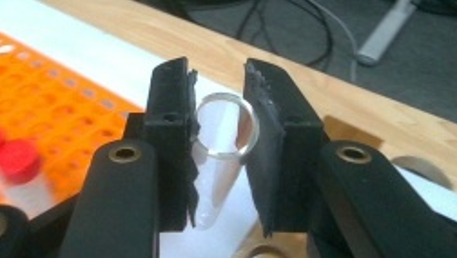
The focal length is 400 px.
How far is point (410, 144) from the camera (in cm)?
35.2
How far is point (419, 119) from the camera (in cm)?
37.3
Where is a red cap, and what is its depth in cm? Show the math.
Position in the image: (19, 160)
Endpoints: (18, 140), (18, 182)
Span in the image = 182 − 140 = 42 px
Real span ≈ 2.0 cm
Depth = focal length × real span / span in the image = 400 × 2.0 / 42 = 19.0 cm
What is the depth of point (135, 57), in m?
0.434
